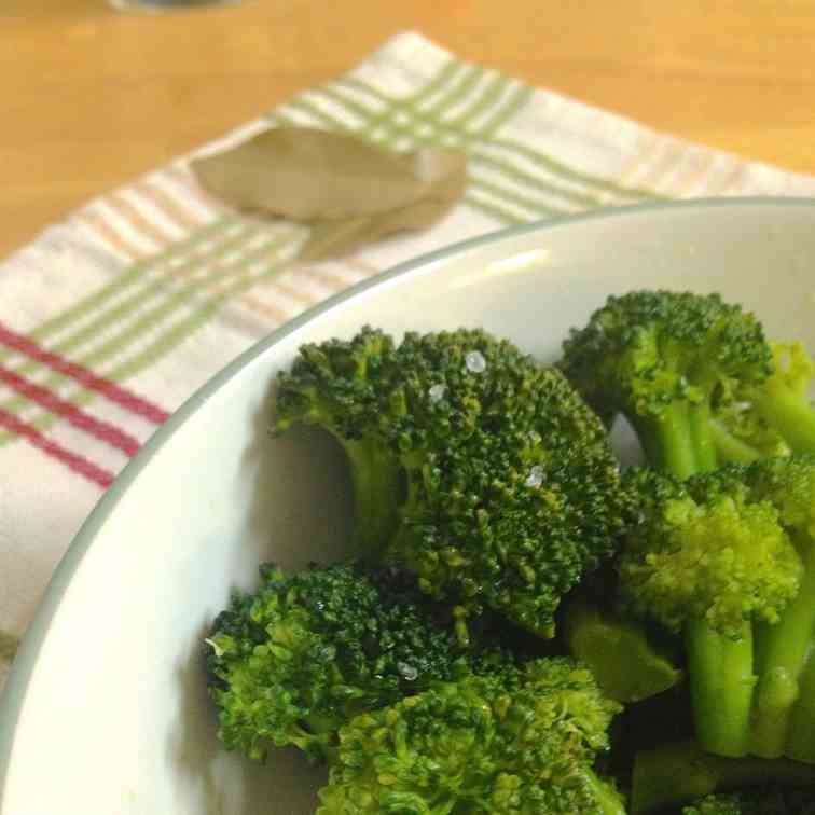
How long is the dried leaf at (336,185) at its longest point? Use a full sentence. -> Lengthwise, the dried leaf at (336,185) comes in at around 7.1 centimetres.
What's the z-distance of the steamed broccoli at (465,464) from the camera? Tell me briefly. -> The depth of the steamed broccoli at (465,464) is 25.9 centimetres.
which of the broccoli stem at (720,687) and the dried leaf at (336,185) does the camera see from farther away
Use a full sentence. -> Of the broccoli stem at (720,687) and the dried leaf at (336,185), the one farther from the camera is the dried leaf.
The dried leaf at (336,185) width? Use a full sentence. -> Side to side, the width of the dried leaf at (336,185) is about 3.2 centimetres.
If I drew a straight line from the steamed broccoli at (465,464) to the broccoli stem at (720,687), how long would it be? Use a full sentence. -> Measured in 3D, the distance from the steamed broccoli at (465,464) to the broccoli stem at (720,687) is 5.2 centimetres.
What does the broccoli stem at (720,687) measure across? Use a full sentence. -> The true width of the broccoli stem at (720,687) is 1.0 centimetres.
